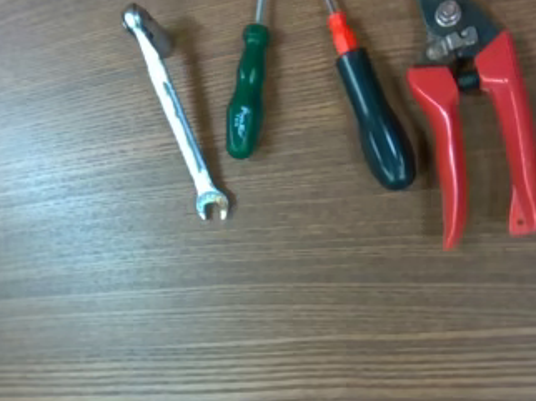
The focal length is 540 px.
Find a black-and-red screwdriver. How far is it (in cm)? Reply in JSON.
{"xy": [385, 143], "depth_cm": 27.6}
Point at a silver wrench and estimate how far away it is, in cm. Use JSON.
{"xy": [157, 45], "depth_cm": 31.5}
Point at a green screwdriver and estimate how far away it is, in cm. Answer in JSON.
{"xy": [245, 107], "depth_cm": 29.8}
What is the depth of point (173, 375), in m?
0.34
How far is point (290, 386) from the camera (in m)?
0.32
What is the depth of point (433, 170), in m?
0.29
